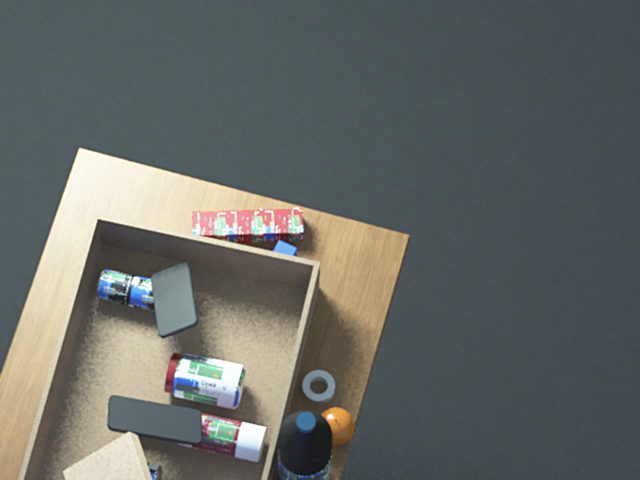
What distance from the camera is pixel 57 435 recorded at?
14.069 ft

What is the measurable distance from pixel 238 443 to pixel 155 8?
1.510m

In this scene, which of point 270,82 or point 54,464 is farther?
point 270,82

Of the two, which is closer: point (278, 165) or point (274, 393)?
point (274, 393)

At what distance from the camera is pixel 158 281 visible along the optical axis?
4.331 meters

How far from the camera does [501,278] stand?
17.173ft

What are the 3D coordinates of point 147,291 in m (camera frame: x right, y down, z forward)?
(-0.298, 0.089, 4.334)

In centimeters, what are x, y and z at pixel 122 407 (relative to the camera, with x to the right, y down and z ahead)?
(-33.1, 28.0, 420.0)

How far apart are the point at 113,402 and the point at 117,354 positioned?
6.36 inches

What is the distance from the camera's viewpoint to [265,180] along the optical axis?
531.0 centimetres

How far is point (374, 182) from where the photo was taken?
5312 millimetres

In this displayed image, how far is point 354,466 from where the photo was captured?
5.075 meters

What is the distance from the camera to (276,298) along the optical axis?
4389 mm

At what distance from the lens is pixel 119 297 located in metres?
4.341

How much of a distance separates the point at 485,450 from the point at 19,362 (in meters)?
1.159

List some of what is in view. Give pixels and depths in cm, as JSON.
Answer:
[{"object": "box", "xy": [250, 225], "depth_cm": 440.0}]

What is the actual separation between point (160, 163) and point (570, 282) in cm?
90.1
